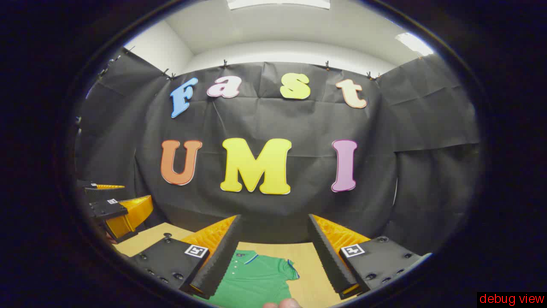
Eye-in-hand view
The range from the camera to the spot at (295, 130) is 73.2 cm.
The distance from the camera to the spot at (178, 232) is 55.5 cm.
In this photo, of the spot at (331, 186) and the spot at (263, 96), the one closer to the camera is the spot at (331, 186).
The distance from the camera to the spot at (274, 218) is 63.4 cm.
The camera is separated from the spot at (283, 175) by 67.3 cm.
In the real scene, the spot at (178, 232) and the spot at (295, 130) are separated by 99.3 cm, point to point.
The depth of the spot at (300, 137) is 72.3 cm.
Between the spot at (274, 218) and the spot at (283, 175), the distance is 25.8 cm.
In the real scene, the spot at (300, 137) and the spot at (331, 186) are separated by 33.9 cm, point to point.
